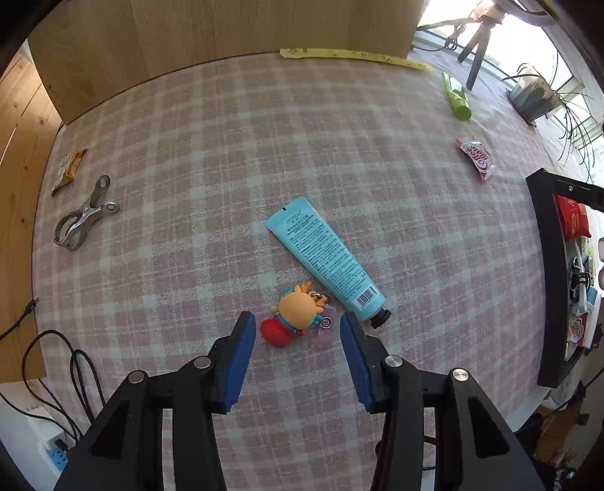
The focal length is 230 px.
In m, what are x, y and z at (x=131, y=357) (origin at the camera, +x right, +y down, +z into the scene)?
(-0.129, 0.076, 0.131)

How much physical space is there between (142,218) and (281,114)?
0.489ft

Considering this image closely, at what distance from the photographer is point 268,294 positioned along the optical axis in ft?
0.490

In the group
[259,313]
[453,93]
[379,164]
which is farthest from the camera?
[453,93]

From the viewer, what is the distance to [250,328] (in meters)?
0.105

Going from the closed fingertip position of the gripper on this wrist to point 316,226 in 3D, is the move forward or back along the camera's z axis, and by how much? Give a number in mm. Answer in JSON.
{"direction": "forward", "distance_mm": 25}

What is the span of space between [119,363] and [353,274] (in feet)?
0.636

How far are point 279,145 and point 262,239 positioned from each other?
0.080 meters

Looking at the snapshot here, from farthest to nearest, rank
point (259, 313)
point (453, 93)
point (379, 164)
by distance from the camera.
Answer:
1. point (453, 93)
2. point (379, 164)
3. point (259, 313)

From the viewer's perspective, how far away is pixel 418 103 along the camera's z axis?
0.663ft

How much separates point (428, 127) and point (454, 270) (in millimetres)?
157

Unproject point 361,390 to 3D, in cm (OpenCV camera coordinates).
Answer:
(2.2, 4.7, 7.2)

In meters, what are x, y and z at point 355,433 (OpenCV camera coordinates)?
(0.042, 0.132, 0.135)

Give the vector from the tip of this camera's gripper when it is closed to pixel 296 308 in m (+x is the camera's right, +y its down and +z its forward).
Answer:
(-0.002, -0.005, 0.006)

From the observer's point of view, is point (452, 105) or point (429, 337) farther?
point (452, 105)

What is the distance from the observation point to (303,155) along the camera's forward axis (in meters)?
0.172

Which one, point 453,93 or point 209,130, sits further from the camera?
point 453,93

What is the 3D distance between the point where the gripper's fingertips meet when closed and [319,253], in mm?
45

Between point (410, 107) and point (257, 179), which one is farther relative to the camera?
point (410, 107)

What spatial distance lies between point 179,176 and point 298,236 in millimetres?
109

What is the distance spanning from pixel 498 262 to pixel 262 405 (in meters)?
0.250

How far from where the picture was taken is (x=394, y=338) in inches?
5.92

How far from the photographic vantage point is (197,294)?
14.5 cm

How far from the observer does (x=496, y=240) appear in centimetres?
17.7

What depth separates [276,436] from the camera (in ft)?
0.429

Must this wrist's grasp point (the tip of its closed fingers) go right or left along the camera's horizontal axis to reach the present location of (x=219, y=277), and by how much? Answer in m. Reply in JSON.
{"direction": "left", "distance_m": 0.053}

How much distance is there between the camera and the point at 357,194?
16.9 centimetres
